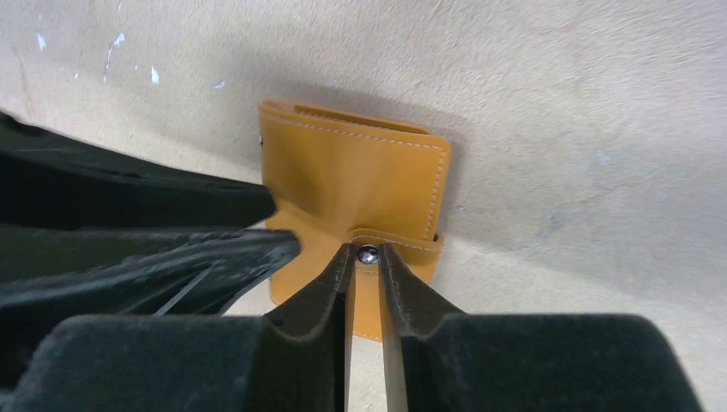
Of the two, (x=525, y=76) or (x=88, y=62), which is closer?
(x=525, y=76)

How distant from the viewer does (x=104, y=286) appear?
9.3 centimetres

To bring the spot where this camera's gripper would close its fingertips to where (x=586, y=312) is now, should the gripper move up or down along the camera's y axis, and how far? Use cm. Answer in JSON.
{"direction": "down", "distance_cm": 2.7}

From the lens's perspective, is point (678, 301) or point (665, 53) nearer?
point (665, 53)

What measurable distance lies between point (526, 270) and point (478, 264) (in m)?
0.019

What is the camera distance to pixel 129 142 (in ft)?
0.655

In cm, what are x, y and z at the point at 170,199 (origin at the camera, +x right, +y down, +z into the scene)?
(-6.7, -0.4, 12.4)

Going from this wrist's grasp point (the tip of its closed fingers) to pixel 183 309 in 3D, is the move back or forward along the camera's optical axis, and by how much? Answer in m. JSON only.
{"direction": "back", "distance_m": 0.030}

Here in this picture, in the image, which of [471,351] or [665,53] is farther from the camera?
[665,53]

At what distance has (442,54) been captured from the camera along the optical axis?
0.127 metres

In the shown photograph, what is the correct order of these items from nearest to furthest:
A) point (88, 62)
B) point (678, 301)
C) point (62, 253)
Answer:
point (62, 253), point (678, 301), point (88, 62)

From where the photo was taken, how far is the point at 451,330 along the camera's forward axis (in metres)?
0.037

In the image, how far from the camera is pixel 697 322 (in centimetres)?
14.0

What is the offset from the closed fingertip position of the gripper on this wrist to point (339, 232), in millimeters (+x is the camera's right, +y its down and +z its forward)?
(-12, -7, 9)

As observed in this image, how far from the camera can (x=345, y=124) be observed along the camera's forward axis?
0.139m

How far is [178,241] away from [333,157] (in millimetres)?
64

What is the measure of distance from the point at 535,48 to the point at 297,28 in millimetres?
85

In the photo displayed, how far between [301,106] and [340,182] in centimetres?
3.5

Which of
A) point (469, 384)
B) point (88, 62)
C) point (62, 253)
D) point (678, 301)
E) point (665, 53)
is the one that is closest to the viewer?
point (469, 384)

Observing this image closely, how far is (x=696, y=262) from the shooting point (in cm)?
13.0

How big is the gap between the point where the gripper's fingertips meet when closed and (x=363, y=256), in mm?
5

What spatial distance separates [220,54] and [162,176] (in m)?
0.066

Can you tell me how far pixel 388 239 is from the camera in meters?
0.151

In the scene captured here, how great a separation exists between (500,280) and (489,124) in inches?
2.70

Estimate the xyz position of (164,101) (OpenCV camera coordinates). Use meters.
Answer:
(-0.099, -0.053, 0.178)

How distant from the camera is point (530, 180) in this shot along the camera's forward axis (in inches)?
5.40

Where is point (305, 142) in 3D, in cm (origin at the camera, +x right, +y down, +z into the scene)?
(-2.6, -2.8, 14.8)
